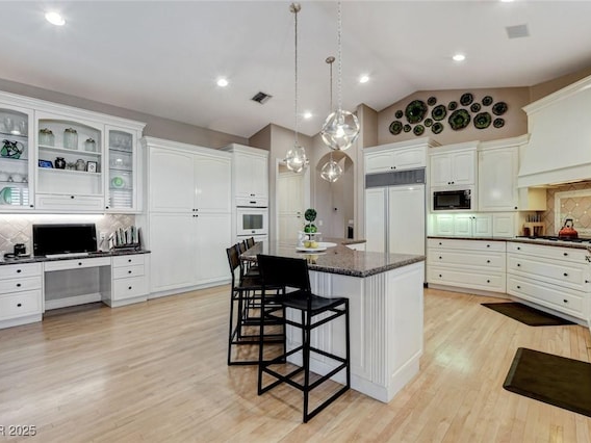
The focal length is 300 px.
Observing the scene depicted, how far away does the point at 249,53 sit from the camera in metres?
4.09

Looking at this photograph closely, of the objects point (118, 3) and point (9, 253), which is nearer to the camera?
point (118, 3)

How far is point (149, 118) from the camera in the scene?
16.9ft

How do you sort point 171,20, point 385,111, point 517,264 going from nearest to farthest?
point 171,20
point 517,264
point 385,111

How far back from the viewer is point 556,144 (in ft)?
11.8

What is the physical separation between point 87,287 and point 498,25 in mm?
6211

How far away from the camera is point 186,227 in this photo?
506 centimetres

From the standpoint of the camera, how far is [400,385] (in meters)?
2.12

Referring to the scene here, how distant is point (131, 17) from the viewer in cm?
323

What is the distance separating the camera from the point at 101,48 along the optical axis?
359cm

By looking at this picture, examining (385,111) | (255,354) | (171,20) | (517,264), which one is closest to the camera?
(255,354)

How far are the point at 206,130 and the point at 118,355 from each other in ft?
14.0

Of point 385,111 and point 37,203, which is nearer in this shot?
point 37,203

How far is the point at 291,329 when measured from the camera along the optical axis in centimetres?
258

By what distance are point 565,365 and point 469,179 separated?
3.07m

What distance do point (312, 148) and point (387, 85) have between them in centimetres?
219

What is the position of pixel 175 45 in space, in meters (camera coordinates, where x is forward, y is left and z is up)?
(3.70, 1.42, 2.11)

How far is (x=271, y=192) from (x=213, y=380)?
4226 millimetres

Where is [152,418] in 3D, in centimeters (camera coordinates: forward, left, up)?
(192, 88, -122)

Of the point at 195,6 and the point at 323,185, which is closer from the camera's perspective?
the point at 195,6

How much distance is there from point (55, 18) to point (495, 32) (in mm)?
4643

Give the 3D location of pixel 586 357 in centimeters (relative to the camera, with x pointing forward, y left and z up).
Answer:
(250, -252, -117)

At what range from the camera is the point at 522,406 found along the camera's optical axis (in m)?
1.90
